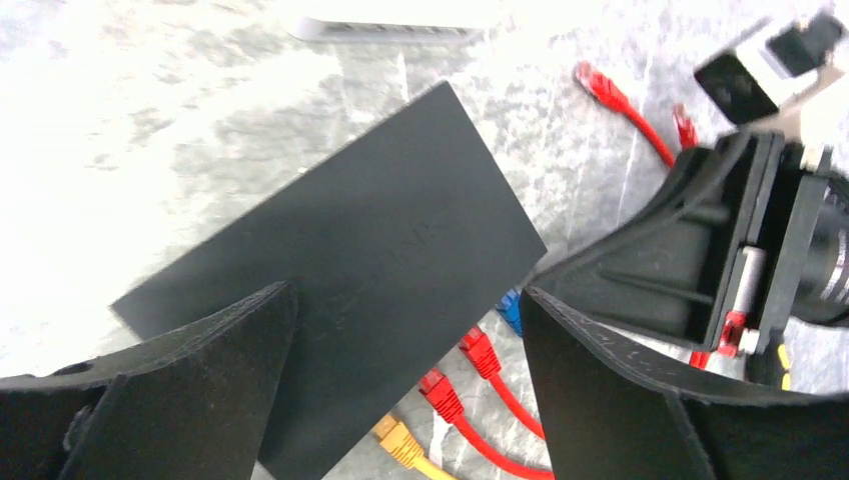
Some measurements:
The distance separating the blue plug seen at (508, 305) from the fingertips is nine centimetres.
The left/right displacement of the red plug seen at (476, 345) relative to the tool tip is three centimetres right.
